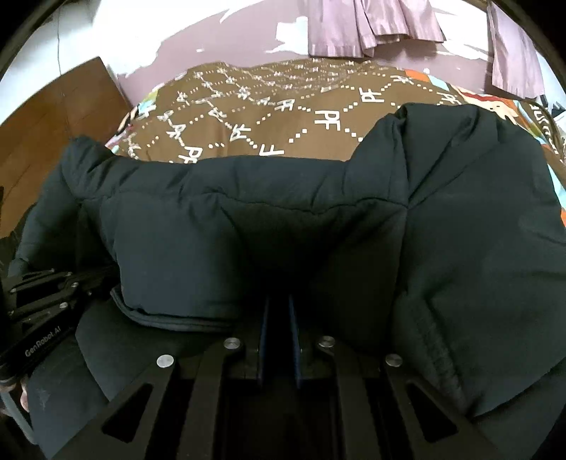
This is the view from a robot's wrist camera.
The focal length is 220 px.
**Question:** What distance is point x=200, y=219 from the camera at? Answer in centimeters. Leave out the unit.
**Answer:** 11.2

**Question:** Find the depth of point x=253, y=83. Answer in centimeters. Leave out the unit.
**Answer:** 44.7

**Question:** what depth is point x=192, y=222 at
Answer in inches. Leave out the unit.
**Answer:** 4.4

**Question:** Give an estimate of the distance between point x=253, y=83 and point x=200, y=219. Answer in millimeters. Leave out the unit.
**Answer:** 528

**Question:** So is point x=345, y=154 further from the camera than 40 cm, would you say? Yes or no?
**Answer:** no

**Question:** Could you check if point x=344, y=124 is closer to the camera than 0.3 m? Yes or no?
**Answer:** yes

